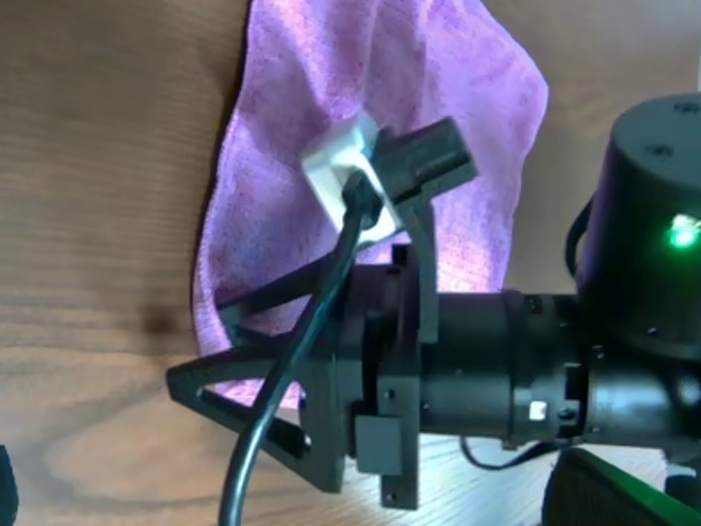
Quick sanity check: pixel (610,468) more than 63mm out from the camera? (yes/no)
Yes
Looking at this photo, what's the depth of the cloth @ (412,56)? No need to be exact.
385mm
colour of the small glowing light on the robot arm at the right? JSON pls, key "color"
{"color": "green"}
Pixel (191,514) or pixel (24,314), farther from camera?
Pixel (191,514)
How far from the cloth @ (412,56) is pixel (332,430)? No need to be exact.
270mm
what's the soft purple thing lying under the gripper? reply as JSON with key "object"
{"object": "cloth"}
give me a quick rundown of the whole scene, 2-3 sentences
A black robot arm with a gripper reaches in from the right over a brown wood-grain surface. A purple cloth lies on the surface beneath the gripper. A silver boxy device with a thick black cable is mounted on the gripper, and a green light glows on the arm.
